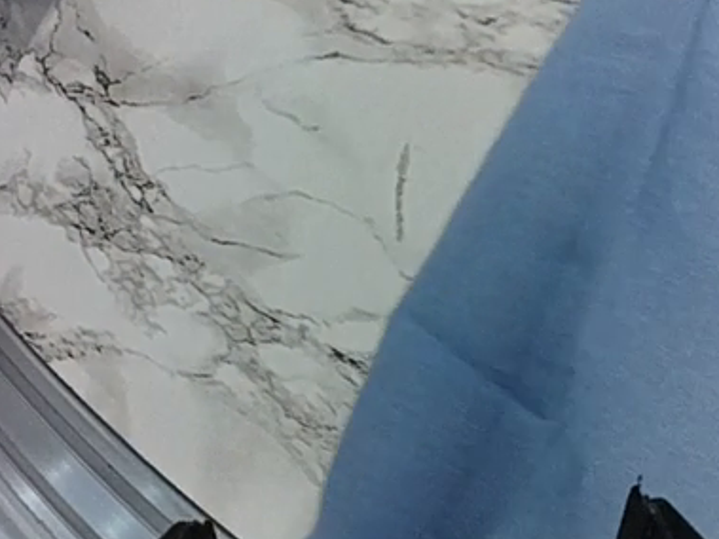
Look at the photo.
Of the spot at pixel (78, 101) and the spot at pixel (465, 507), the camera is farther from the spot at pixel (78, 101).
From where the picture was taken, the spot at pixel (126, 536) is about 0.215 m away.
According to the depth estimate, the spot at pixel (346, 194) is 0.194 m from the camera.
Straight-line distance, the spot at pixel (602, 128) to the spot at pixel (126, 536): 0.209 m.
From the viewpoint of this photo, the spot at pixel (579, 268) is 0.168 m away.
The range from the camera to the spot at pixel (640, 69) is 0.166 m.
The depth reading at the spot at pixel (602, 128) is 0.169 m.
